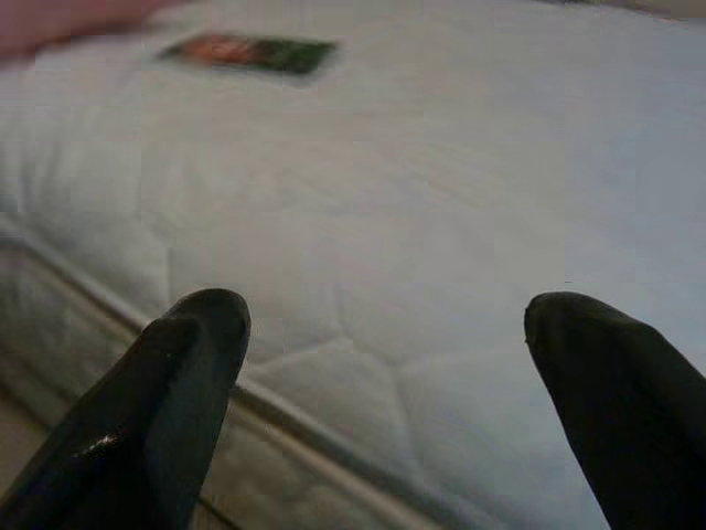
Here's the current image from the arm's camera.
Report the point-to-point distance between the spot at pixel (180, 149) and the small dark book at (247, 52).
Roughly 0.227 meters
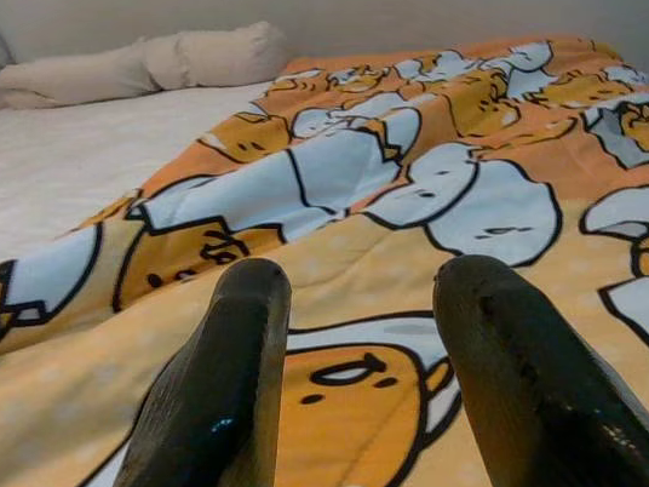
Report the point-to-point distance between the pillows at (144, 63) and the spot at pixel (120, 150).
Roughly 0.583 meters
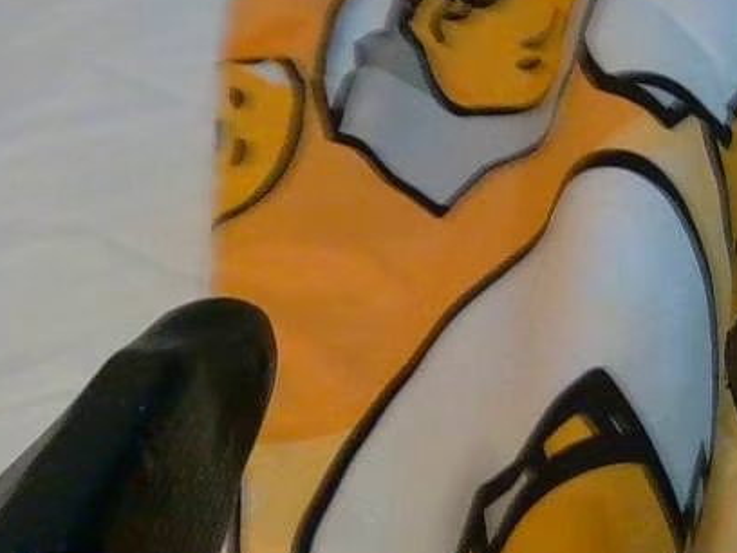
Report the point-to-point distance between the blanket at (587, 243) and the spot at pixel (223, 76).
Roughly 0.249 meters
